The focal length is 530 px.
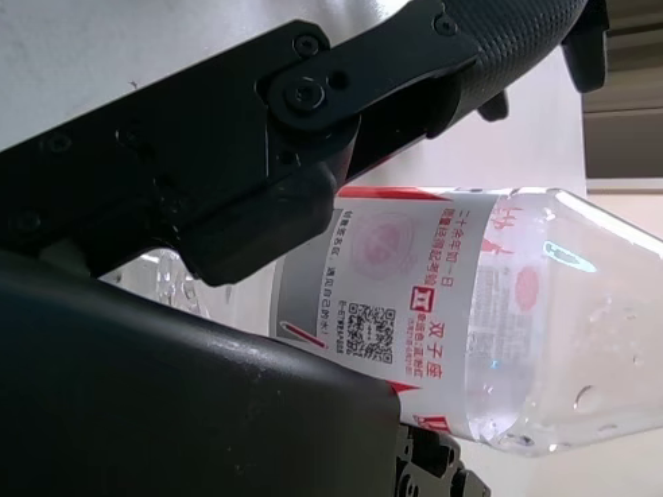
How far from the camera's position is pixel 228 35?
19.0cm

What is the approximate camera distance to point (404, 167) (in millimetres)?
302

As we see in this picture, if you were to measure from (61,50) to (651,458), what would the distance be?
2.614 feet

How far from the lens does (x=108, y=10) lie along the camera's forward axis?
0.155 meters

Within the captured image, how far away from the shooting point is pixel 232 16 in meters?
0.191

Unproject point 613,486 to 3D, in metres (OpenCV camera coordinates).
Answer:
(0.372, 0.314, 0.668)

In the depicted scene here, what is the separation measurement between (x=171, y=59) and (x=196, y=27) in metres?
0.016

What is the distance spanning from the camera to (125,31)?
0.160m

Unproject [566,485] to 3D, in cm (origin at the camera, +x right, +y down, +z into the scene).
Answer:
(31.4, 31.7, 68.4)

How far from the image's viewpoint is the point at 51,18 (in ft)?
0.469

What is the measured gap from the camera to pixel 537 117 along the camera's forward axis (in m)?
0.510

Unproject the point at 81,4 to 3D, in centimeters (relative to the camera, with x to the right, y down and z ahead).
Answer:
(-6.8, -6.7, 14.9)

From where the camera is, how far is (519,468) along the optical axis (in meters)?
0.577

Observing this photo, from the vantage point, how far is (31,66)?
141 millimetres
